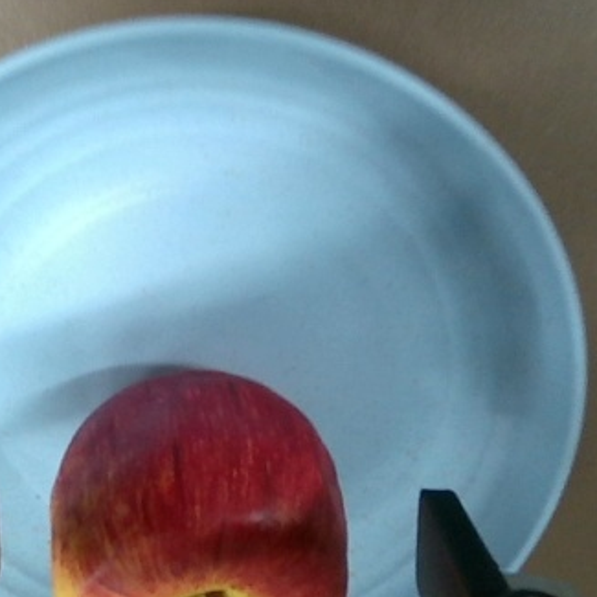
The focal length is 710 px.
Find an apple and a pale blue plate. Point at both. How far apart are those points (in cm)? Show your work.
Apple: at (199, 533), depth ≈ 14.0 cm
Pale blue plate: at (28, 217), depth ≈ 17.8 cm
Gap in the image plane ≈ 7.9 cm
Depth gap = 17.8 − 14.0 = 3.8 cm
Total distance = √(gap in the image plane² + depth gap²) = √(7.9² + 3.8²) = 8.8 cm
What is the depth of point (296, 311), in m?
0.191
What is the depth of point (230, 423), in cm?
15.7
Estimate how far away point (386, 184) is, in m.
0.177
